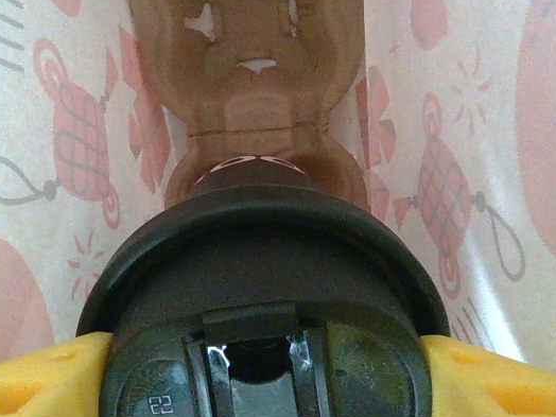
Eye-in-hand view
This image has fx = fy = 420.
between the point at (298, 48) and the point at (279, 354) which is further from camera

point at (298, 48)

Compute the norm of the vector from the takeout coffee at (264, 289) to the brown cardboard cup carrier at (241, 54). [inches] No need to be exact. Leave out the unit.

7

Estimate the distance between the camera and the brown cardboard cup carrier at (241, 54). [inches] No need to be exact. Leave out the unit.

9

what is distance of the point at (122, 400) to the camera
[inches] No need to be exact. Leave out the unit.

3

depth from camera for the takeout coffee at (264, 289)
[inches] No need to be exact. Leave out the unit.

3

